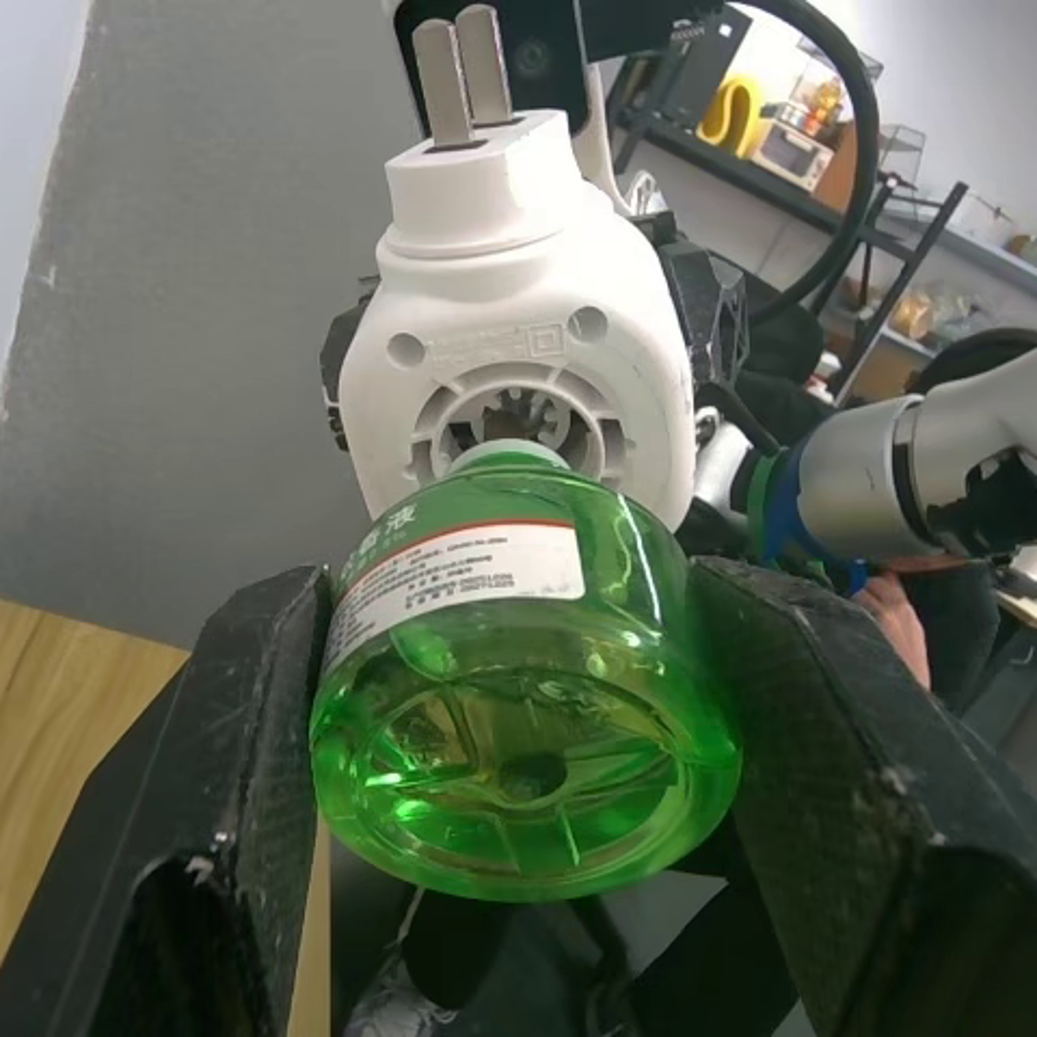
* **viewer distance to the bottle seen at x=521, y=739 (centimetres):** 8.5
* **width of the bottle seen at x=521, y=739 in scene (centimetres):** 4.0
